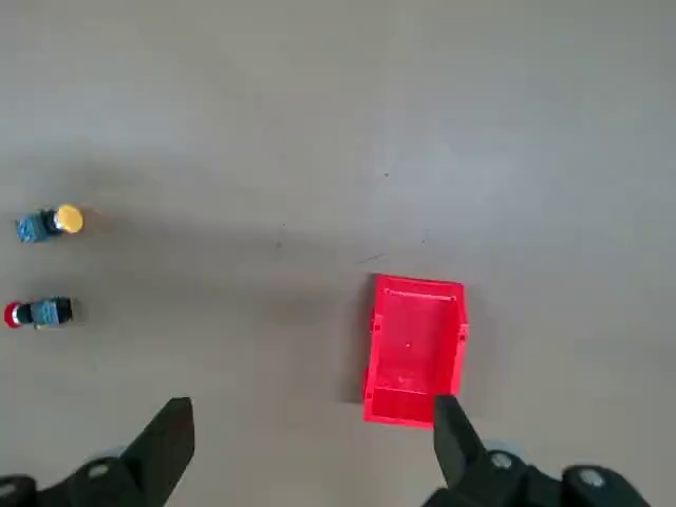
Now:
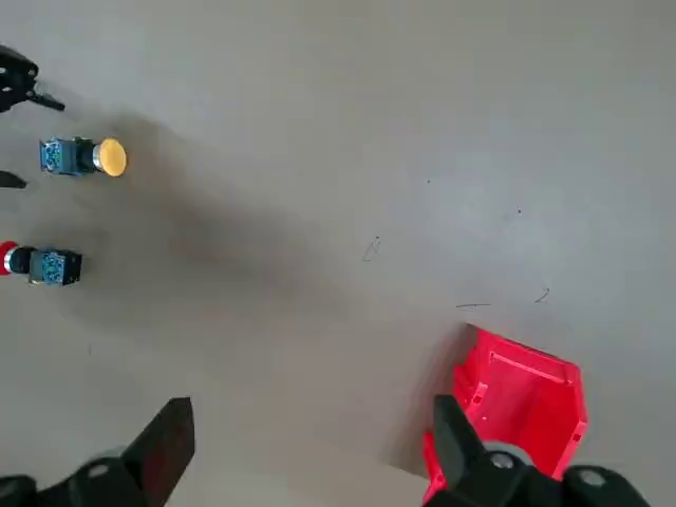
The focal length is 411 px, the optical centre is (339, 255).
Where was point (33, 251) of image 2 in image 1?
[31, 305]
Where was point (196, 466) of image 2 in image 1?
[198, 440]
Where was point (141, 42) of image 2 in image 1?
[68, 126]
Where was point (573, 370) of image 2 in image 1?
[456, 287]
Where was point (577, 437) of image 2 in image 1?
[463, 337]
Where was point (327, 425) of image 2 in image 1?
[288, 382]
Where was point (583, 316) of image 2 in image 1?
[461, 243]
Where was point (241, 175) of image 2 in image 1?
[168, 206]
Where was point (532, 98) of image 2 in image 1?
[370, 85]
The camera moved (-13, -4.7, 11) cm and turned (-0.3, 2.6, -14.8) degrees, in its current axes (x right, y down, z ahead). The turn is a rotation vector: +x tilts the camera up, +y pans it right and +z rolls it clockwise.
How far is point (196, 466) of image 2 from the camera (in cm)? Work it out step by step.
In image 1: (198, 440)
Lens distortion: small
Corrected for the turn = (198, 440) rotated by (0.3, -2.6, 14.8) degrees = (134, 396)
Shift in y = 396 - 466 = -70 px
Pixels from centre = 396 - 255 = 141 px
Depth = (focal length · move down - pixels from centre · move ahead) / shift = (411 · (-4.7) - 141 · 11) / (-70) = (-1931.7 - 1551) / (-70) = -3482.7 / (-70) = 49.8 cm
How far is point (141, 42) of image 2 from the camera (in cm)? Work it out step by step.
In image 1: (68, 126)
Lens distortion: small
Corrected for the turn = (68, 126) rotated by (0.3, -2.6, 14.8) degrees = (84, 50)
Shift in x = 84 - 141 = -57 px
Pixels from centre = 84 - 339 = -255 px
Depth = (focal length · move right - pixels from centre · move ahead) / shift = (411 · (-13) - (-255) · 11) / (-57) = (-5343 - (-2805)) / (-57) = -2538 / (-57) = 44.5 cm
